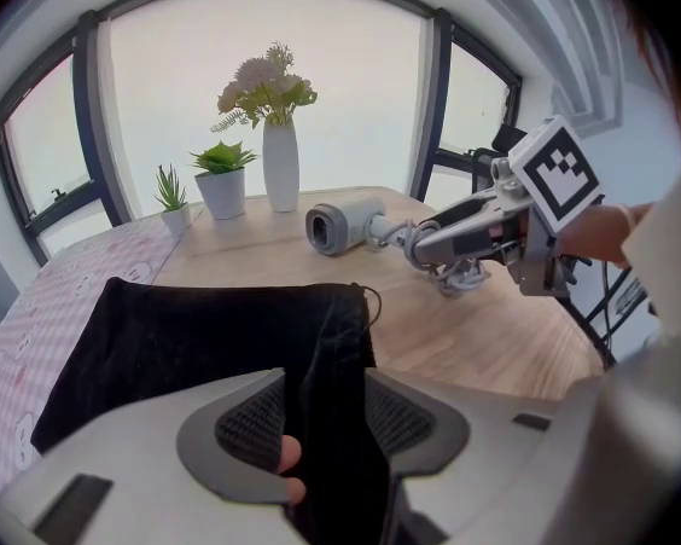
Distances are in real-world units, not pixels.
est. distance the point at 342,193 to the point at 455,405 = 21.7 inches.
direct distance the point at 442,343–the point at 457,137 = 56.2 inches.
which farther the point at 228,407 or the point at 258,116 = The point at 258,116.
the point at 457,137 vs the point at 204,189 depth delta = 26.5 inches.
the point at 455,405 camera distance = 2.1 inches.
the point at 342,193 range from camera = 20.6 inches.
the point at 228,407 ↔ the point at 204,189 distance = 15.3 inches.
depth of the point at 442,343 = 6.4 inches.
